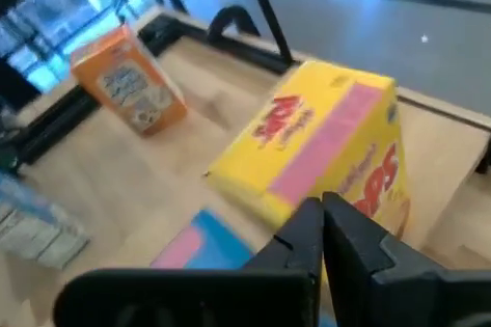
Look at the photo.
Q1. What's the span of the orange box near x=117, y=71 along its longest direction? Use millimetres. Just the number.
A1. 126

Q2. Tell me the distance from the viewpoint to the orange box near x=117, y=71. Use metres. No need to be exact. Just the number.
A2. 0.37

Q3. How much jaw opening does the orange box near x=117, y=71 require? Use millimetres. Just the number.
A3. 78

